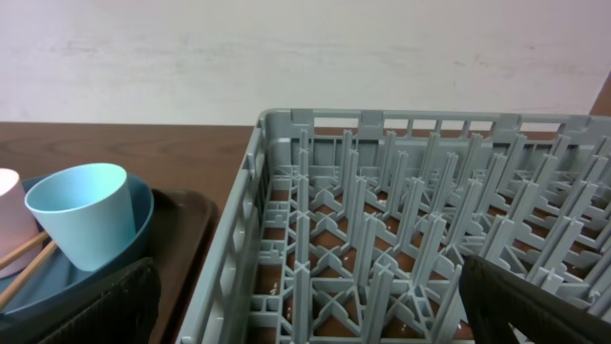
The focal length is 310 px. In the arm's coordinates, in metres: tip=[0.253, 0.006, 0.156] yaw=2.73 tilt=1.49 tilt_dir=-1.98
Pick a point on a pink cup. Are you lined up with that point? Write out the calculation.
Pink cup: at (17, 223)
Going straight down, the gripper lands: below the image
Error right in the image ≈ -0.257 m
Error up in the image ≈ 0.149 m
Image right, in the arm's axes = (cos(yaw), sin(yaw)) = (cos(2.73), sin(2.73)) = (-0.916, 0.400)
Image up, in the arm's axes = (-sin(yaw), cos(yaw)) = (-0.400, -0.916)
Move = error right · image right + error up · image up = -0.257 · (-0.916, 0.400) + 0.149 · (-0.400, -0.916) = (0.176, -0.239) m
Target = tip + move = (0.253, 0.006) + (0.176, -0.239) = (0.429, -0.233) m
Length of the move = √(0.176² + (-0.239)²) = 0.297 m
Lined up (within 0.02 m)? 0.297 ≥ 0.02, so no
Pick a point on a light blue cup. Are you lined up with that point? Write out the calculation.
Light blue cup: at (96, 223)
Going straight down, the gripper lands: below the image
Error right in the image ≈ -0.176 m
Error up in the image ≈ 0.138 m
Image right, in the arm's axes = (cos(yaw), sin(yaw)) = (cos(2.73), sin(2.73)) = (-0.916, 0.400)
Image up, in the arm's axes = (-sin(yaw), cos(yaw)) = (-0.400, -0.916)
Move = error right · image right + error up · image up = -0.176 · (-0.916, 0.400) + 0.138 · (-0.400, -0.916) = (0.106, -0.197) m
Target = tip + move = (0.253, 0.006) + (0.106, -0.197) = (0.359, -0.191) m
Length of the move = √(0.106² + (-0.197)²) = 0.224 m
Lined up (within 0.02 m)? 0.224 ≥ 0.02, so no
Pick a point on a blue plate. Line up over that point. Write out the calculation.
Blue plate: at (58, 280)
Going straight down, the gripper lands: below the image
Error right in the image ≈ -0.229 m
Error up in the image ≈ 0.130 m
Image right, in the arm's axes = (cos(yaw), sin(yaw)) = (cos(2.73), sin(2.73)) = (-0.916, 0.400)
Image up, in the arm's axes = (-sin(yaw), cos(yaw)) = (-0.400, -0.916)
Move = error right · image right + error up · image up = -0.229 · (-0.916, 0.400) + 0.130 · (-0.400, -0.916) = (0.158, -0.211) m
Target = tip + move = (0.253, 0.006) + (0.158, -0.211) = (0.411, -0.205) m
Length of the move = √(0.158² + (-0.211)²) = 0.264 m
Lined up before the move (within 0.02 m)? 0.264 ≥ 0.02, so no
